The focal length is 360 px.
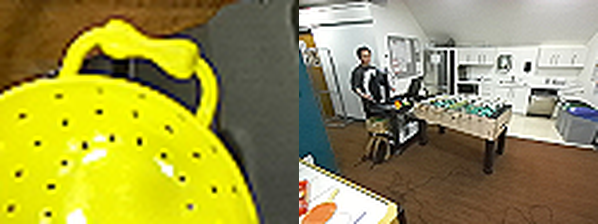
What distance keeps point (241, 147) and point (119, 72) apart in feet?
0.90

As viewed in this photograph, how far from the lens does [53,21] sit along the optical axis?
112.9 centimetres

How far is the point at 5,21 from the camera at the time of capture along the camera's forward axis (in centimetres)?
126.1

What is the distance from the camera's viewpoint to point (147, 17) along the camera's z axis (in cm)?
92.5

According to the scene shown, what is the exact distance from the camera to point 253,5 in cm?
47.0

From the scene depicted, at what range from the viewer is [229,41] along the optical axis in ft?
1.58

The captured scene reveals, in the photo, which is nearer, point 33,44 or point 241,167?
point 241,167

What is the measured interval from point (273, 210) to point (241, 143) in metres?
0.09

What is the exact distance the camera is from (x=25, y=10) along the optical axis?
47.66 inches

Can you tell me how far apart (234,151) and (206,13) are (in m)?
0.47

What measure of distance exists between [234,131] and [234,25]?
151 millimetres

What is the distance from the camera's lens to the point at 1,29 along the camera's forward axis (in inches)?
50.06

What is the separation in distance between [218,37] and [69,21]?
70.2 cm

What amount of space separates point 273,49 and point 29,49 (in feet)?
3.00

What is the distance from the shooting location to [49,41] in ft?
3.72

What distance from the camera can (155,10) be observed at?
91.2 cm

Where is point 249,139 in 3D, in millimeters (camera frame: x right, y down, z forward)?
(128, 35, 443)

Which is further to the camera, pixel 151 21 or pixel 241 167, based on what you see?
pixel 151 21

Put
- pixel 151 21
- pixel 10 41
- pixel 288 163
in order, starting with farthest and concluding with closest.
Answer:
pixel 10 41, pixel 151 21, pixel 288 163

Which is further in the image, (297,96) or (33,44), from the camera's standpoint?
(33,44)

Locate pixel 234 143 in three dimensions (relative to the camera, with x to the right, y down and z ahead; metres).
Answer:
(0.110, 0.041, 0.454)

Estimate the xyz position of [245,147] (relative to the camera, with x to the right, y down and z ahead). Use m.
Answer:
(0.123, 0.046, 0.444)

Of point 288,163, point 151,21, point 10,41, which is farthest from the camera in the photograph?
point 10,41
